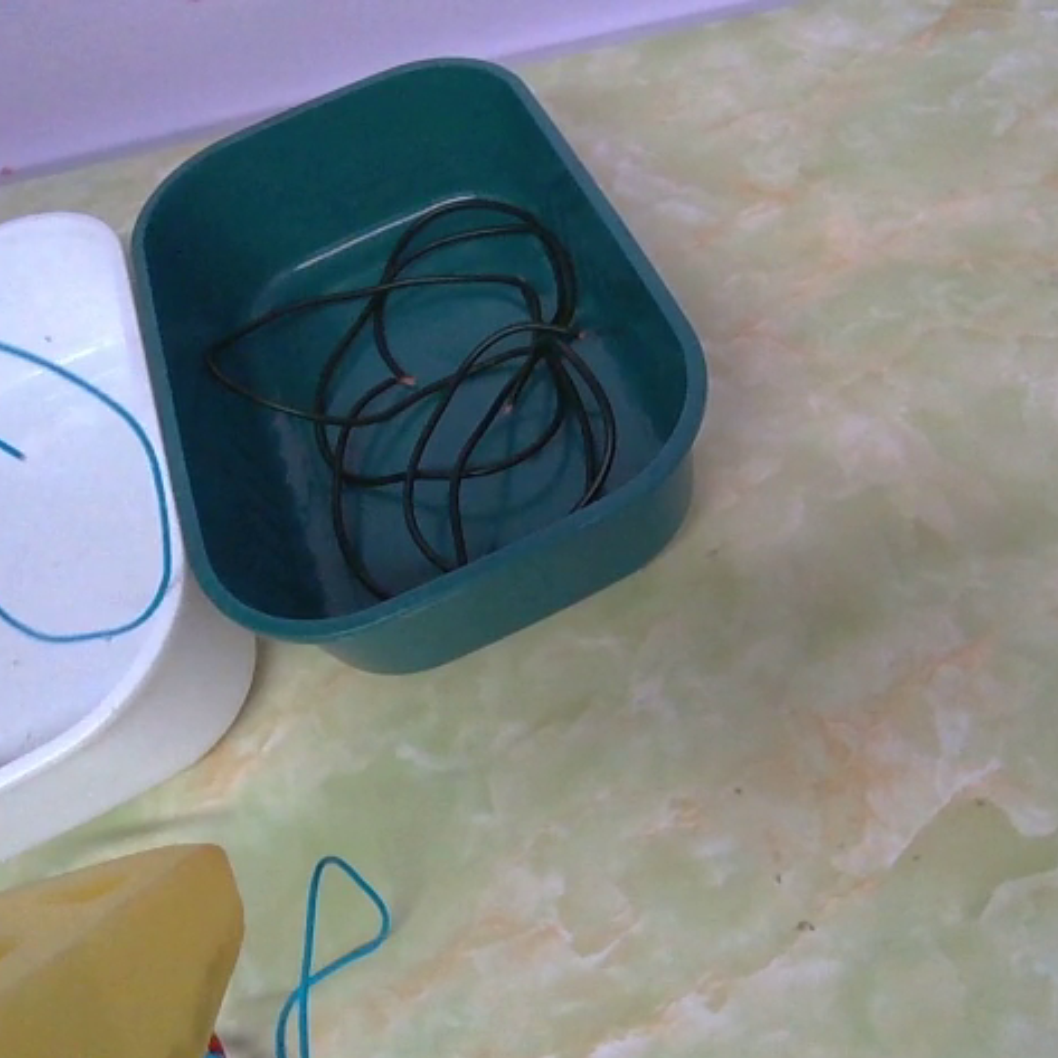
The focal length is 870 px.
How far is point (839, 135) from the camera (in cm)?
39.6
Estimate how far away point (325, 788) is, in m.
0.282
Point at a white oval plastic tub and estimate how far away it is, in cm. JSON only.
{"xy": [88, 669], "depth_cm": 31.4}
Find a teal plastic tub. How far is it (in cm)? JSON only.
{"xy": [291, 211], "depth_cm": 37.8}
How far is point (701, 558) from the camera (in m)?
0.303
